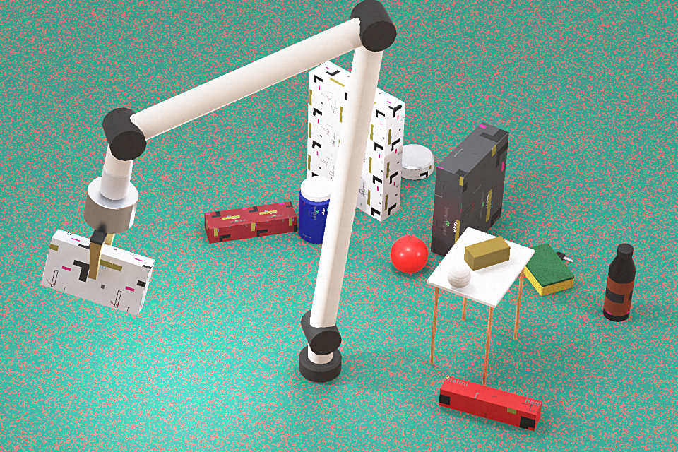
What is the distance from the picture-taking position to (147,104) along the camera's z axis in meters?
4.531

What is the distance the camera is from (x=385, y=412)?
3.823m

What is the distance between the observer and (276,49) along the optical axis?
4703 mm

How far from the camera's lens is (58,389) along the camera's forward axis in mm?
3847

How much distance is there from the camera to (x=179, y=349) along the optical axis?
393.7 cm

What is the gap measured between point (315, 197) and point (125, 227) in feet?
2.226

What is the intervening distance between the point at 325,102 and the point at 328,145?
0.336ft

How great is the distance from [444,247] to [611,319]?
1.188 ft

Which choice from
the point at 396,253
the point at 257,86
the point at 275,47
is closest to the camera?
the point at 257,86

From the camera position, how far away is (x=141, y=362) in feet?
12.821

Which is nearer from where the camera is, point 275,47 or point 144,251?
point 144,251

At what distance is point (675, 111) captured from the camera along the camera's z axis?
4.558 m

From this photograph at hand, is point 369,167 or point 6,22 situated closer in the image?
point 369,167

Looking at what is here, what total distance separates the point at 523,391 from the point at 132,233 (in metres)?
0.867

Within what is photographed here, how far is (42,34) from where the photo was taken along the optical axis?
4723mm

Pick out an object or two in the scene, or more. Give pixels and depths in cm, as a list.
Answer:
- ball [459,276]: 374.0 cm
- jar [313,208]: 412.1 cm

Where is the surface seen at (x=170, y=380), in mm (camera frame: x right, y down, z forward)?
(-310, 284, 3873)

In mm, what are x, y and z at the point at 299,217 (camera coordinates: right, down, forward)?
(-79, -16, 4175)
